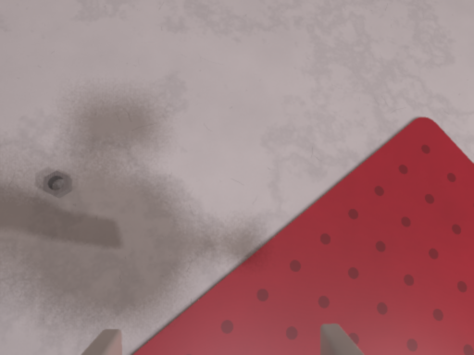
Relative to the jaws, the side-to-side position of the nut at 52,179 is 10 cm left.
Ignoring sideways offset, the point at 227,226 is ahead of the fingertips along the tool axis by 9 cm.
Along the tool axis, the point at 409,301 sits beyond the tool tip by 9 cm.
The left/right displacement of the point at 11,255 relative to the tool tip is 11 cm left.
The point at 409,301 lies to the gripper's right.
